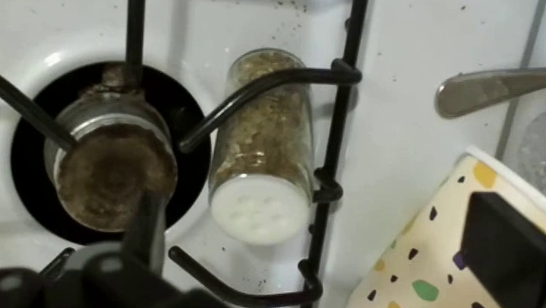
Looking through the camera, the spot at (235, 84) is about 0.263 m away.
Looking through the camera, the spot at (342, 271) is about 0.329 m away.
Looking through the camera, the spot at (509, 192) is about 0.270 m away.
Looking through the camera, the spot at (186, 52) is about 0.271 m away.
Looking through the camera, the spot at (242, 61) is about 0.268 m away.
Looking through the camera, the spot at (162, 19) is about 0.262 m away.
